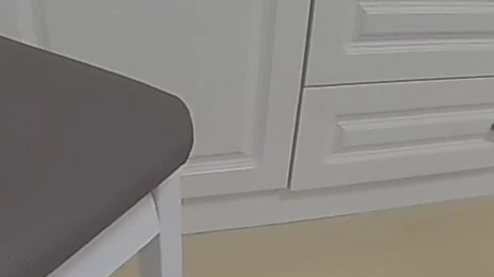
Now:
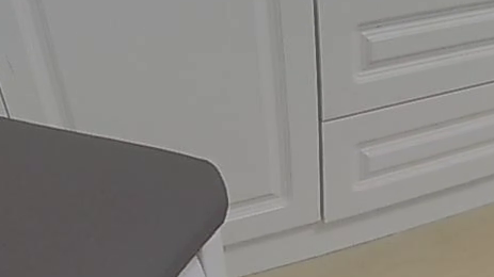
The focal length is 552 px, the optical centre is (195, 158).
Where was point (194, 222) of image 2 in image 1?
[154, 157]
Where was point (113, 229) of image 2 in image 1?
[67, 152]
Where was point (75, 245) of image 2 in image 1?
[24, 162]
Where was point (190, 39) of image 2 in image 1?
out of view
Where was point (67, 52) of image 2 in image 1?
out of view
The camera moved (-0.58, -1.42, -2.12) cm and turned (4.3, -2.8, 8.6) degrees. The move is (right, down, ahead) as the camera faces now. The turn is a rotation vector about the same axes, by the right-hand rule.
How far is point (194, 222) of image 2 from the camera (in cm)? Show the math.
Match in image 1: (154, 157)
Lens distortion: small
Without the rotation = (154, 157) rotated by (-4.3, 2.8, -8.6) degrees = (184, 202)
Shift in y = 202 − 222 = -20 px
Pixels from centre = 202 − 158 = 44 px
Depth = (focal length × move down − pixels from centre × move ahead) / shift = (552 × (-1.42) − 44 × (-2.12)) / (-20) = (-783.84 − (-93.28)) / (-20) = -690.56 / (-20) = 34.5 cm
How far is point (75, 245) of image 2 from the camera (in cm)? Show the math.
Match in image 1: (24, 162)
Lens distortion: small
Without the rotation = (24, 162) rotated by (-4.3, 2.8, -8.6) degrees = (58, 226)
Shift in y = 226 − 245 = -19 px
Pixels from centre = 226 − 158 = 68 px
Depth = (focal length × move down − pixels from centre × move ahead) / shift = (552 × (-1.42) − 68 × (-2.12)) / (-19) = (-783.84 − (-144.16)) / (-19) = -639.68 / (-19) = 33.7 cm
